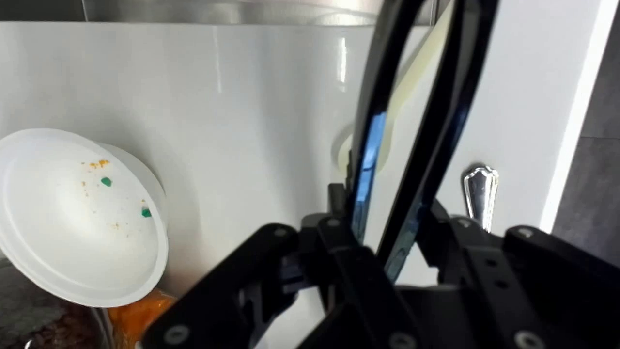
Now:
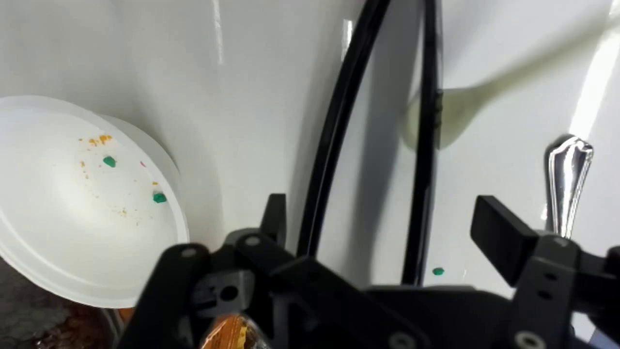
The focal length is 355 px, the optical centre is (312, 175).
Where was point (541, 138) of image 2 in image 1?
[457, 166]
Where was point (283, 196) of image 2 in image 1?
moved
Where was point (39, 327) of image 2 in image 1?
[39, 322]
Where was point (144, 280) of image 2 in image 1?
[131, 283]
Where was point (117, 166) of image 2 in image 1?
[113, 185]
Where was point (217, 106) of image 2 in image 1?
[196, 137]
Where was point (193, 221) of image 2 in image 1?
[176, 234]
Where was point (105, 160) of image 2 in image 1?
[103, 180]
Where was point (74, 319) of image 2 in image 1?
[69, 317]
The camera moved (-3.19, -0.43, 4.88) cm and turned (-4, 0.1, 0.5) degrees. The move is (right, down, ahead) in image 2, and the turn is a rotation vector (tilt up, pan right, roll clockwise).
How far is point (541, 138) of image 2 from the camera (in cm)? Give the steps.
In image 1: (457, 166)
Lens distortion: small
Corrected for the turn = (457, 166) rotated by (4, -0.1, -0.5) degrees = (457, 140)
Shift in x = 457 - 541 = -84 px
Pixels from centre = 457 - 312 = 145 px
Depth = (focal length * move right - pixels from centre * move ahead) / shift = (355 * (-3.19) - 145 * 4.88) / (-84) = (-1132.45 - 707.6) / (-84) = -1840.05 / (-84) = 21.9 cm
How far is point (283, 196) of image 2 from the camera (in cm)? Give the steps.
In image 1: it moved, so can't triangulate
Estimated depth: about 15.1 cm
